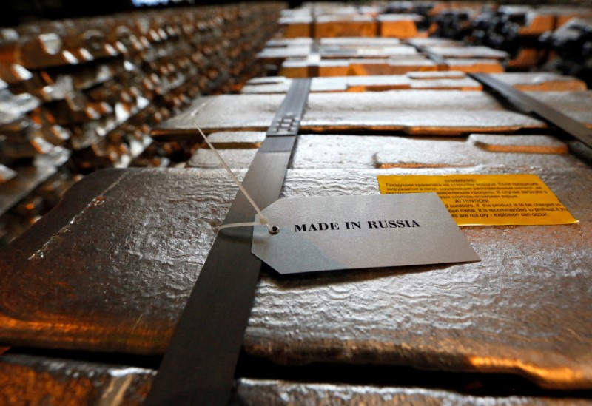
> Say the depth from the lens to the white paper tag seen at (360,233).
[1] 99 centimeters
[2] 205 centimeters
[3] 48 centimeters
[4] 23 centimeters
[4]
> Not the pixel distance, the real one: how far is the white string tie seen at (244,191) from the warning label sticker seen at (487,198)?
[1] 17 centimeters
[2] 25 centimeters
[1]
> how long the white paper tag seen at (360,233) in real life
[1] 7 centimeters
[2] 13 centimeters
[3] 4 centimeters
[2]
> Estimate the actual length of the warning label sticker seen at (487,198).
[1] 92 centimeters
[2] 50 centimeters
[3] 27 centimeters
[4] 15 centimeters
[4]
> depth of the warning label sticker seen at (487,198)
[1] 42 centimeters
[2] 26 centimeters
[2]
